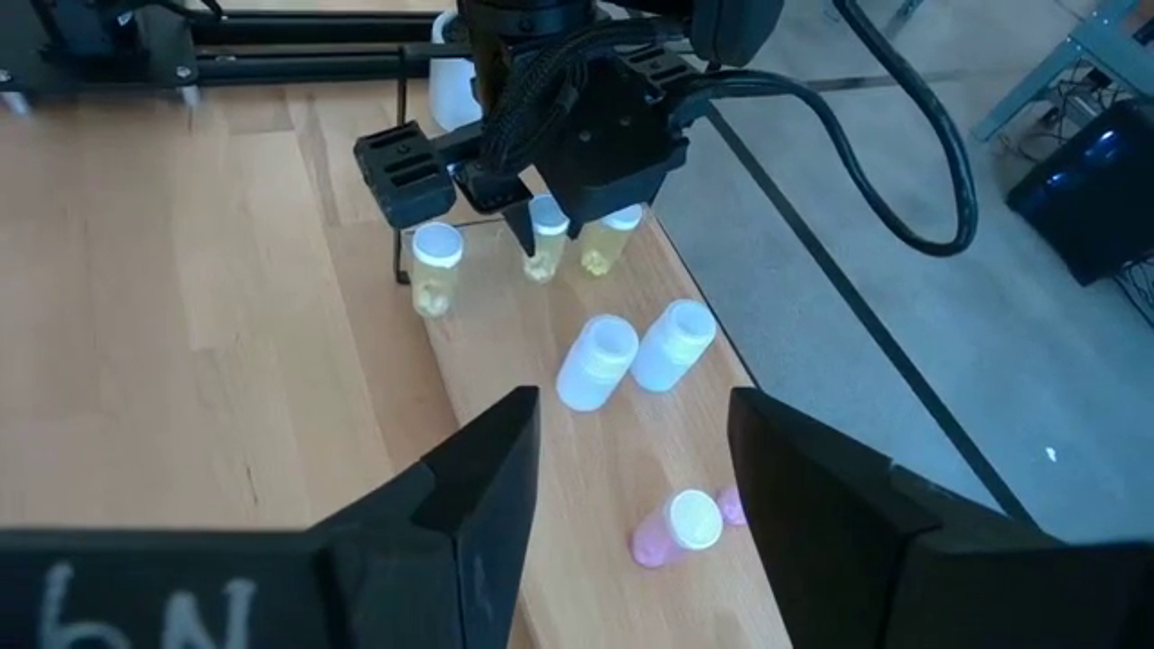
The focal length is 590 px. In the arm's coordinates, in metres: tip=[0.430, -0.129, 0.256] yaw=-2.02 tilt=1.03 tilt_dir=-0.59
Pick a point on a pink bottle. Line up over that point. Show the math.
Pink bottle: at (678, 530)
Going straight down, the gripper lands at: (478, 642)
Gap right in the image ~ 0.077 m
Gap up in the image ~ 0.035 m
Image right, in the arm's axes = (cos(yaw), sin(yaw)) = (cos(-2.02), sin(-2.02)) = (-0.434, -0.901)
Image up, in the arm's axes = (-sin(yaw), cos(yaw)) = (0.901, -0.434)
Move = gap right * image right + gap up * image up = 0.077 * (-0.434, -0.901) + 0.035 * (0.901, -0.434) = (-0.002, -0.085) m
Goal = tip + move = (0.430, -0.129) + (-0.002, -0.085) = (0.428, -0.214) m
Distance to move = sqrt((-0.002)**2 + (-0.085)**2) = 0.085 m
Lined up already (within 0.02 m)? 0.085 >= 0.02, so no
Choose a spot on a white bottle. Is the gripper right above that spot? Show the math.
White bottle: at (682, 332)
Going straight down, the gripper lands at: (478, 642)
Gap right in the image ~ 0.088 m
Gap up in the image ~ 0.145 m
Image right, in the arm's axes = (cos(yaw), sin(yaw)) = (cos(-2.02), sin(-2.02)) = (-0.434, -0.901)
Image up, in the arm's axes = (-sin(yaw), cos(yaw)) = (0.901, -0.434)
Move = gap right * image right + gap up * image up = 0.088 * (-0.434, -0.901) + 0.145 * (0.901, -0.434) = (0.092, -0.142) m
Goal = tip + move = (0.430, -0.129) + (0.092, -0.142) = (0.522, -0.271) m
Distance to move = sqrt(0.092**2 + (-0.142)**2) = 0.169 m
Lined up (within 0.02 m)? 0.169 >= 0.02, so no
